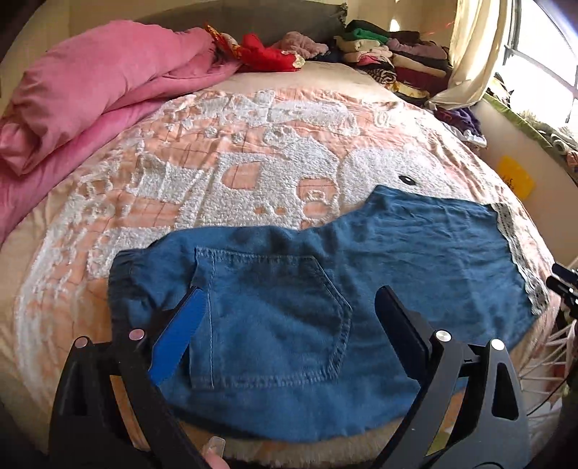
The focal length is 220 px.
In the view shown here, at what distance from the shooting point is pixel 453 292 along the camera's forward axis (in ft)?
0.569

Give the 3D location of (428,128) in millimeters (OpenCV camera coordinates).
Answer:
(400, -289, 494)

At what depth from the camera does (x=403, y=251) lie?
0.651 ft

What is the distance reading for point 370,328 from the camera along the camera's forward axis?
0.503 ft

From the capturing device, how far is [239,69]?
81.0 centimetres

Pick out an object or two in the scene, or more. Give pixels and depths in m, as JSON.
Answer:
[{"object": "waistband", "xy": [123, 278], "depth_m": 0.116}, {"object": "blue denim pants", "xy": [289, 289], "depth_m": 0.164}, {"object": "back pocket", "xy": [275, 318], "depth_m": 0.147}]

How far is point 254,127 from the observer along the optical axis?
0.355 metres

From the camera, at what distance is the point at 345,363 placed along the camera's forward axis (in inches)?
5.39

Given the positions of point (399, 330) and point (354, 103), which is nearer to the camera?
point (399, 330)

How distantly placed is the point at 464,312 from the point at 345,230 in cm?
15.5

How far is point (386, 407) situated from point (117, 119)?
2.238 ft

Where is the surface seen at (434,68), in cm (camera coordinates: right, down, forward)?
(117.6, -130.7, 112.9)

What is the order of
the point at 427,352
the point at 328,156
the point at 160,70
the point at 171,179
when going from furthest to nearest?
the point at 160,70 → the point at 328,156 → the point at 171,179 → the point at 427,352

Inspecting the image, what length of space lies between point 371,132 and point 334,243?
0.325 m

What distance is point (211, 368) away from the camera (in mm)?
107

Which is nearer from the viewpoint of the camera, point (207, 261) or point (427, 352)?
point (427, 352)

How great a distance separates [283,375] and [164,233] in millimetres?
175

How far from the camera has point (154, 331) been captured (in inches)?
2.64
